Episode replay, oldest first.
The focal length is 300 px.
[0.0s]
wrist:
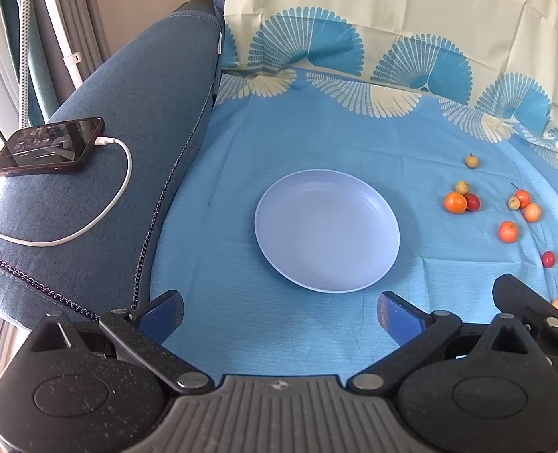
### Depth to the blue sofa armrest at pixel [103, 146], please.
27.3 cm

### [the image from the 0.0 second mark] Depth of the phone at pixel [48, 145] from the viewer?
25.1 cm

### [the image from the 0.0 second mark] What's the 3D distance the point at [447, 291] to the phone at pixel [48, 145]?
53.5 cm

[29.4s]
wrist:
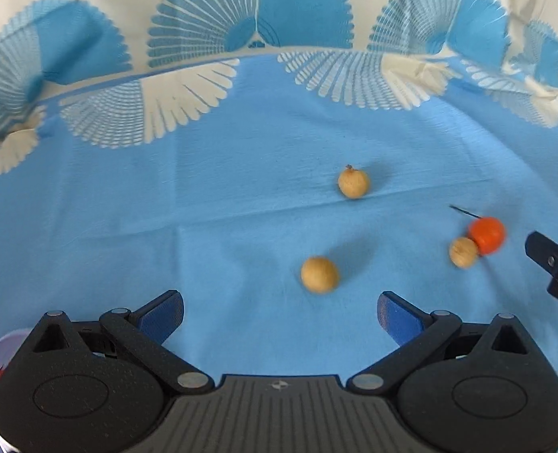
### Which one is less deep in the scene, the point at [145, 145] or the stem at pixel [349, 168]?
the stem at pixel [349, 168]

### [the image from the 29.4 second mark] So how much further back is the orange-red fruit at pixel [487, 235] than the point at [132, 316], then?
11.9 cm

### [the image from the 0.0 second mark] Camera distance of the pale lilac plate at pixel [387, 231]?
39.7 cm

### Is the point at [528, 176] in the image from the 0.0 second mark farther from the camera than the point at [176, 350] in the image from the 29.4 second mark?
yes

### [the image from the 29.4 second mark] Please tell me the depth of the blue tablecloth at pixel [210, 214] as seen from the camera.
25.0 cm

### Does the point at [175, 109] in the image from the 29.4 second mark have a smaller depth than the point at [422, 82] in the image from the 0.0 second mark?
yes

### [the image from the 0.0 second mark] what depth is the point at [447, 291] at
36.1 cm

